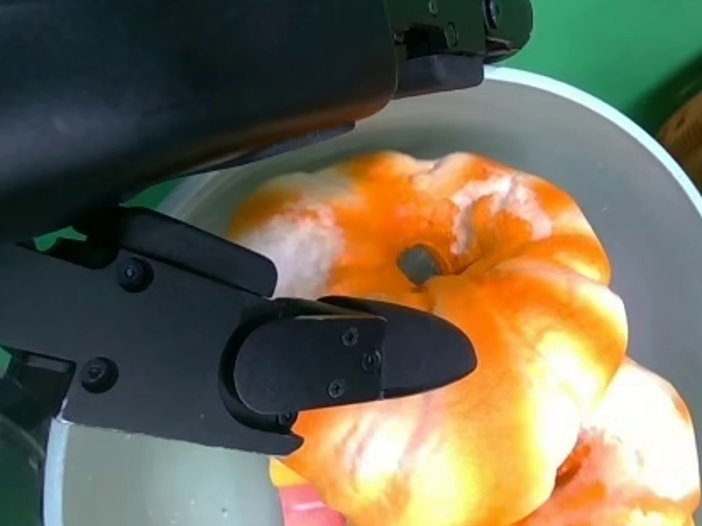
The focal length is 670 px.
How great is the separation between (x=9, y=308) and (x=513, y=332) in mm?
107

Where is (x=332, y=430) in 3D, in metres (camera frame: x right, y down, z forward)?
(-0.004, 0.036, 0.144)

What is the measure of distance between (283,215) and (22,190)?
0.331 ft

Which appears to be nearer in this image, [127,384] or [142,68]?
[142,68]

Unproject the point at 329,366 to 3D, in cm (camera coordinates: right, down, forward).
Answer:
(-0.4, 1.8, 11.6)

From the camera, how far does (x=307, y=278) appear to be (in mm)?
166

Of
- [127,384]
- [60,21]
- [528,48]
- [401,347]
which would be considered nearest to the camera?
[60,21]

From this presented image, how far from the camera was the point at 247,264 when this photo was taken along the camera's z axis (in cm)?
12.1

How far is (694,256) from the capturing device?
0.717 ft

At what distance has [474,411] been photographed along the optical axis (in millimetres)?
146

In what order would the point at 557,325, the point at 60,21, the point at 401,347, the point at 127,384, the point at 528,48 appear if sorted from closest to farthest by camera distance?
the point at 60,21
the point at 127,384
the point at 401,347
the point at 557,325
the point at 528,48

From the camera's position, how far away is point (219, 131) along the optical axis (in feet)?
0.263

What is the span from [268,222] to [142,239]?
61 mm

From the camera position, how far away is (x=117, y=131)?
71 millimetres

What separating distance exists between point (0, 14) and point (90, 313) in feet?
0.145

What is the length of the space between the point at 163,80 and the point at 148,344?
0.142ft

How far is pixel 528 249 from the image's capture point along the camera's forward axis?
177 mm

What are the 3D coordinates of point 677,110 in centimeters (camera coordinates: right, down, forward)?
(15.2, -7.1, 29.5)

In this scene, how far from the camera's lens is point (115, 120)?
70mm

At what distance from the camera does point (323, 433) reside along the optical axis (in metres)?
0.144

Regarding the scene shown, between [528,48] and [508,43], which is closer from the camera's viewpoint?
[508,43]

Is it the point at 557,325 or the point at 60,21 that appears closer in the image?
the point at 60,21
